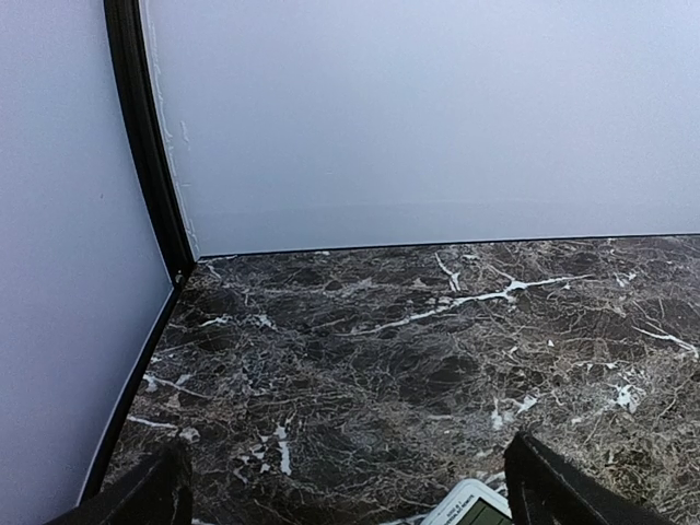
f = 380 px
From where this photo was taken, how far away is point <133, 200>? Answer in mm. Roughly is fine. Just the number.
389

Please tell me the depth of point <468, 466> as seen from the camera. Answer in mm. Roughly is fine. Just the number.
207

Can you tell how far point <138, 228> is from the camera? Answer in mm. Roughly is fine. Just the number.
397

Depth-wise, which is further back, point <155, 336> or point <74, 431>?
point <155, 336>

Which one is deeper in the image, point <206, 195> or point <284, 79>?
point <206, 195>

